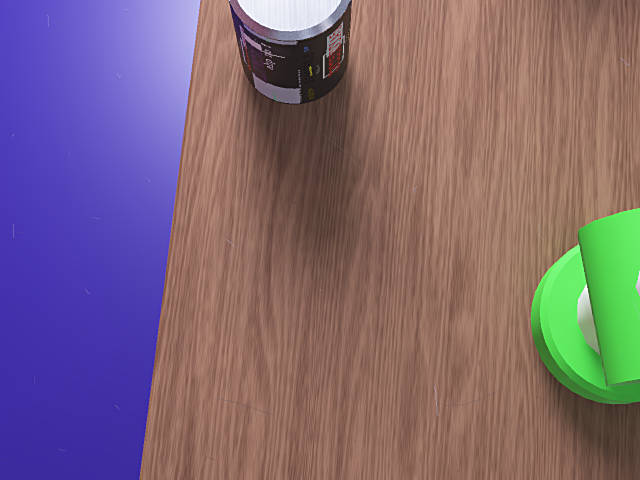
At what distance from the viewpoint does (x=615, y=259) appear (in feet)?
1.653

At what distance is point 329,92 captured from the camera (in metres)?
0.656

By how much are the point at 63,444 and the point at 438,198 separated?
76.5cm

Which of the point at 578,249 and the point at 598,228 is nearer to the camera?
the point at 598,228

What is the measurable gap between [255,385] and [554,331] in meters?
0.190

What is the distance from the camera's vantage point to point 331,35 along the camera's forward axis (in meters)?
0.569

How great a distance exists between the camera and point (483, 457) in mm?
606

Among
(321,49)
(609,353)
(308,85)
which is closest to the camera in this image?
(609,353)

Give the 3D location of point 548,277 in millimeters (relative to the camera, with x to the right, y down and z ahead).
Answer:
(142, 23, 600)

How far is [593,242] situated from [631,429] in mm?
158

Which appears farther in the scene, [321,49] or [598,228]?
[321,49]

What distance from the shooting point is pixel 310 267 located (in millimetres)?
633

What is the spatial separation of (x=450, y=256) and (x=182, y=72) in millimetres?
794

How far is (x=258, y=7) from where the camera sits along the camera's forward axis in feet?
1.823

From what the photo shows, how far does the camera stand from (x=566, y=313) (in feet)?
1.938

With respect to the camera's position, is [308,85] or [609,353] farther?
[308,85]

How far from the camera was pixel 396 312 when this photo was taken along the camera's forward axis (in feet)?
2.056

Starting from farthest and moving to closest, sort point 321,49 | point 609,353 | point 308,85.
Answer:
point 308,85
point 321,49
point 609,353

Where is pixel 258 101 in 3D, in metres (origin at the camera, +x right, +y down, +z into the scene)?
(-0.042, -0.095, 0.659)

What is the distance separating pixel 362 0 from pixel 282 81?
105 mm

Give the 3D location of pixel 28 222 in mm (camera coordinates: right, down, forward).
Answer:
(-390, -23, 1291)

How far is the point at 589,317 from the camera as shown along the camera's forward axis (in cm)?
56.4

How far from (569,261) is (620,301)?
99mm
